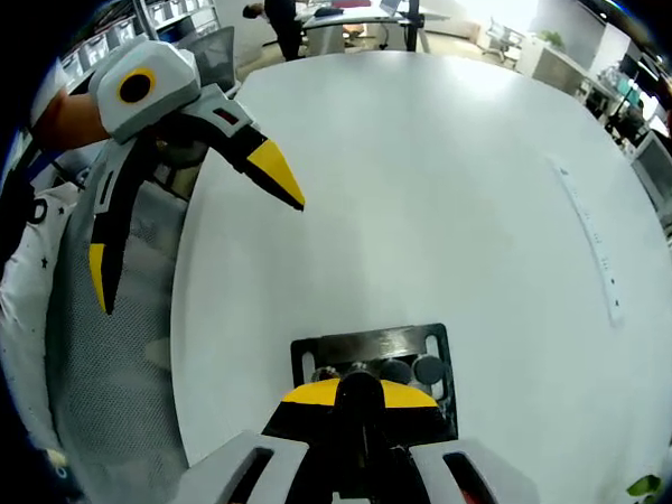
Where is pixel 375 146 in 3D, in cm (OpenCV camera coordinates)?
(5.0, -14.1, 29.0)

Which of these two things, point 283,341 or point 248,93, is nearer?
point 283,341

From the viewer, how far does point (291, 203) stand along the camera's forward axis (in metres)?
0.139

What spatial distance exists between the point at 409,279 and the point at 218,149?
191 millimetres

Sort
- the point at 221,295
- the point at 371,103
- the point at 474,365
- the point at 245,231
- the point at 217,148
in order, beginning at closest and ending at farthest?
the point at 217,148 < the point at 474,365 < the point at 221,295 < the point at 245,231 < the point at 371,103

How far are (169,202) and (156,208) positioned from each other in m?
0.024

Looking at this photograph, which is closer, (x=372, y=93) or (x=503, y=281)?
(x=503, y=281)

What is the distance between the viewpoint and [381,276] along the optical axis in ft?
0.715

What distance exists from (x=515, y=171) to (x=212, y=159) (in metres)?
0.459

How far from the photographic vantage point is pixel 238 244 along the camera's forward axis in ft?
0.827

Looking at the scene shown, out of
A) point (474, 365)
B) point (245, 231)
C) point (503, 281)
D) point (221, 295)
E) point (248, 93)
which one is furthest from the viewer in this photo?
point (248, 93)

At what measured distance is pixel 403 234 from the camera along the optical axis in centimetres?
23.3

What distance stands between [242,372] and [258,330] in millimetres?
45

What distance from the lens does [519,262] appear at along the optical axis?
20.4 centimetres

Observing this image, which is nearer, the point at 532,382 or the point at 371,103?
the point at 532,382

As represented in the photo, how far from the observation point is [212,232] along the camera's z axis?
0.265 meters

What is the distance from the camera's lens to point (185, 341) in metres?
0.213

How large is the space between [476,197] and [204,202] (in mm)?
350

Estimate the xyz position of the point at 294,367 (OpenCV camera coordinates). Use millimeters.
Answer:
(-38, 100, 188)

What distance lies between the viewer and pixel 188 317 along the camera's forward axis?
224 millimetres

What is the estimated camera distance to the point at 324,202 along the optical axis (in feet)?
0.854

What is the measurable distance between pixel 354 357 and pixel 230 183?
0.272 metres

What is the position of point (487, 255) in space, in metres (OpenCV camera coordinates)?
(0.157, 0.002, 0.212)
